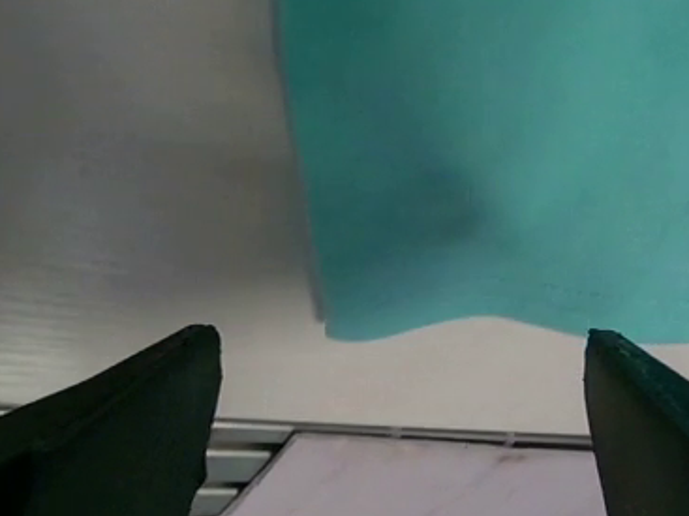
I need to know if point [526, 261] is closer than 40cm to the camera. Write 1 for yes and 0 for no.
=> 1
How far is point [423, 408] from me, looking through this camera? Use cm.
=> 24.5cm
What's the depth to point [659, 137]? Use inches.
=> 6.2in
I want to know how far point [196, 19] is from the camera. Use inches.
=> 4.7in
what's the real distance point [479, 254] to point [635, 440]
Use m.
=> 0.081m
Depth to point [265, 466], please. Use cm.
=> 25.3cm
